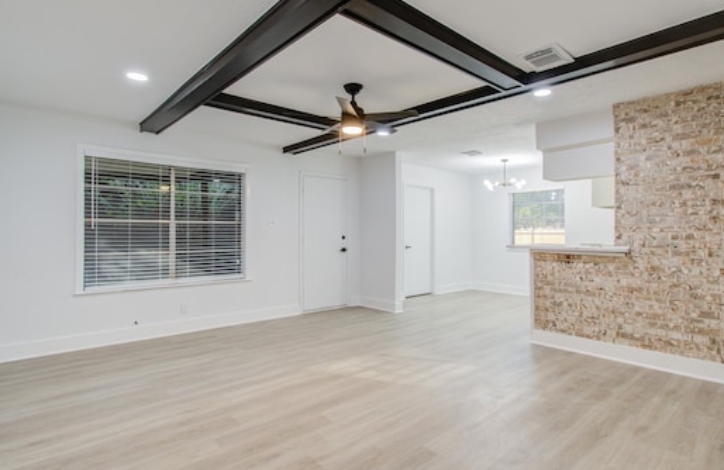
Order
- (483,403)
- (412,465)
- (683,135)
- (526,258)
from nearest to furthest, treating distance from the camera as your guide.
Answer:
(412,465), (483,403), (683,135), (526,258)

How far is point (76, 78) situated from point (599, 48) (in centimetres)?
415

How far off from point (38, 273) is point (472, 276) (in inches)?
292

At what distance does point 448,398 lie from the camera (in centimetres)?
307

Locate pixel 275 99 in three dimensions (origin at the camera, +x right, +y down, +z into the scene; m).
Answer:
(-0.85, -1.35, 4.02)

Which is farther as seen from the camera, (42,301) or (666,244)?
(42,301)

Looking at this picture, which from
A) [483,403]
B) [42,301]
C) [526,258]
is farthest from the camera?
[526,258]

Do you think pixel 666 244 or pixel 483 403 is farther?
pixel 666 244

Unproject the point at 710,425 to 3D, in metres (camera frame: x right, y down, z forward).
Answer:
(2.27, 1.24, 2.61)

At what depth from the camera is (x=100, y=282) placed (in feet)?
15.4

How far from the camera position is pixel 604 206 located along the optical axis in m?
5.29

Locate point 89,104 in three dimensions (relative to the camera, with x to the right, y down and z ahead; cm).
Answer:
(-277, -133, 417)

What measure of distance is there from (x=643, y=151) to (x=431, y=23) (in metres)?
2.62

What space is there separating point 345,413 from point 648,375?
2712mm

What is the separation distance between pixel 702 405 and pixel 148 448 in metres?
3.75

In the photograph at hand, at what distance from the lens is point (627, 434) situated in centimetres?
252

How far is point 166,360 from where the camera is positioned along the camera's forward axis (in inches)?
161

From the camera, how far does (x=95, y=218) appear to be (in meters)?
4.63

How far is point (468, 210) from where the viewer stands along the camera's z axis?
8.89 m

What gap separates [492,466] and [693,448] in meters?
1.25

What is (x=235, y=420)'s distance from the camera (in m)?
2.79

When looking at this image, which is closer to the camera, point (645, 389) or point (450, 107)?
point (645, 389)

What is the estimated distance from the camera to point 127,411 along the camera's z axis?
9.69ft
